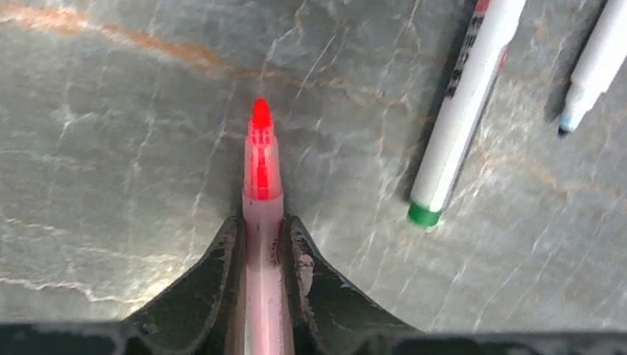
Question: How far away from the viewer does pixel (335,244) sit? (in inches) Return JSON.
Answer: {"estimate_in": 6.3}

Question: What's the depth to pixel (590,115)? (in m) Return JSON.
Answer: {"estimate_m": 0.148}

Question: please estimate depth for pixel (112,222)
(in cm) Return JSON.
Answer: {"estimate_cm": 14.6}

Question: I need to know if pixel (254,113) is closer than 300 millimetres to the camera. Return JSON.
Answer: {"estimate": true}

